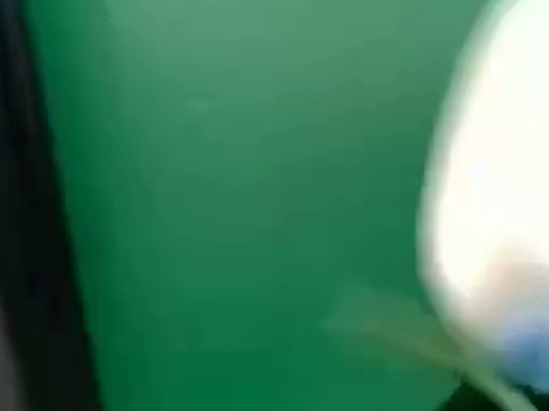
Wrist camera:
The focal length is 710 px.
Need to know if the point at 18,141 is further from the camera than the point at 333,147.
(a) No
(b) Yes
(b)
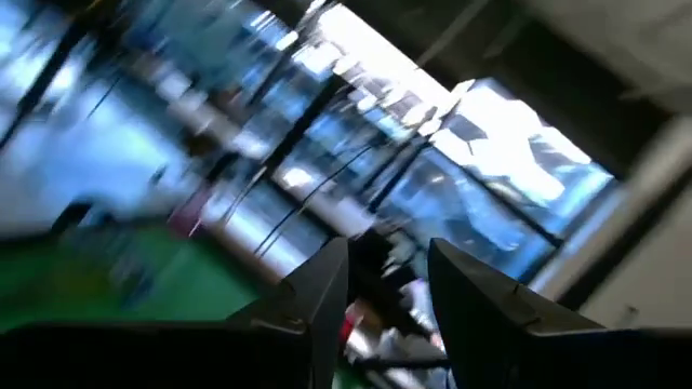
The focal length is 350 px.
Need to know if the point at 452,323 is further from the camera than the point at 575,39.
(a) Yes
(b) No
(b)
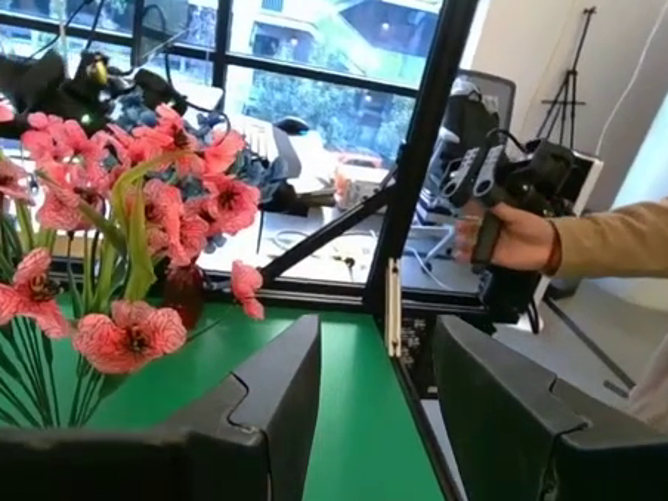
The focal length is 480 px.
Need to know if the point at 554,30 is further from the camera than the point at 90,73.
(a) No
(b) Yes
(b)
